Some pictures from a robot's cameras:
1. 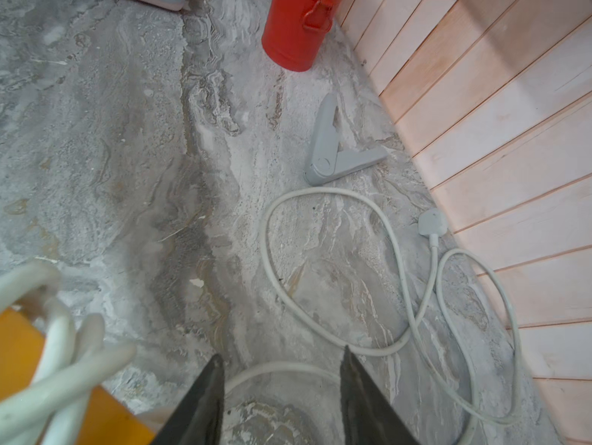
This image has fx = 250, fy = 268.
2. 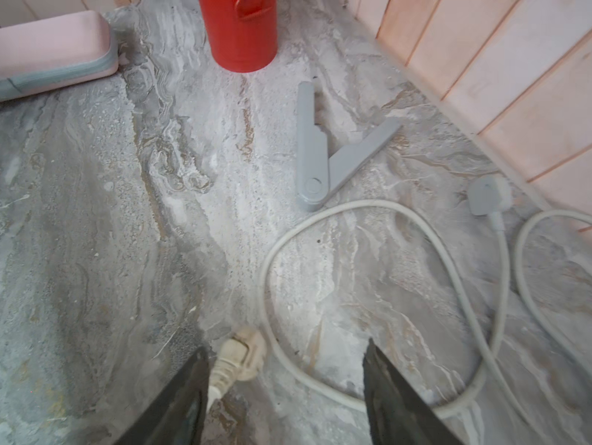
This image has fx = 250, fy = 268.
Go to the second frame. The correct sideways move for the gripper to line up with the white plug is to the right.
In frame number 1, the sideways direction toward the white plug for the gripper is right.
